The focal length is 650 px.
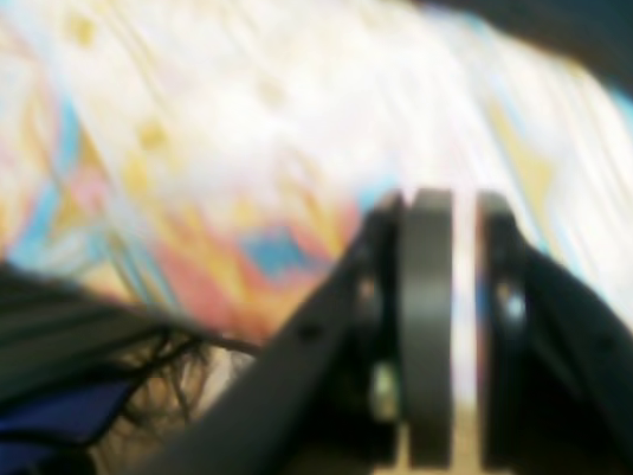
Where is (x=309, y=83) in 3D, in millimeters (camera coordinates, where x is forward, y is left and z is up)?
(172, 1, 39)

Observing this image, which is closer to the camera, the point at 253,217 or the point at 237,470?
the point at 237,470

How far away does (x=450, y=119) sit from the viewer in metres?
0.163

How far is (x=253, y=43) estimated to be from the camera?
17.5 centimetres

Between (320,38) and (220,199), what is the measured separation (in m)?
0.048

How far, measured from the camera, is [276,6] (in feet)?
0.568

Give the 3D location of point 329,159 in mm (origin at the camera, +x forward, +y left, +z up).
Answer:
(171, -4, 20)

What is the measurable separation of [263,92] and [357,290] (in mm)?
96

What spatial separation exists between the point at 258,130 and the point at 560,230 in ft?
0.268

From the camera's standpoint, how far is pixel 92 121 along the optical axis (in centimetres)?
18.4

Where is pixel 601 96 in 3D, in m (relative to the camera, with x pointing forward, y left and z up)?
(0.152, -0.070, 0.035)

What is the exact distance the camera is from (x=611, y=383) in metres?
0.068

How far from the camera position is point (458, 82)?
0.162 m

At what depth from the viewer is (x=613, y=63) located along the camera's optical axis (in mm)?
153

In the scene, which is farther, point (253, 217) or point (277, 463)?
point (253, 217)

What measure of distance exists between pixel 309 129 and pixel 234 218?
0.030 metres

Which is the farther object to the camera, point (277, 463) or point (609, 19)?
point (609, 19)

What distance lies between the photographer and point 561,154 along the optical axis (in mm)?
156

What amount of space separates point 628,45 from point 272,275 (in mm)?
107

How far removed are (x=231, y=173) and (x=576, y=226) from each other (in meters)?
0.090

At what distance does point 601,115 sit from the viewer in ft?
0.500
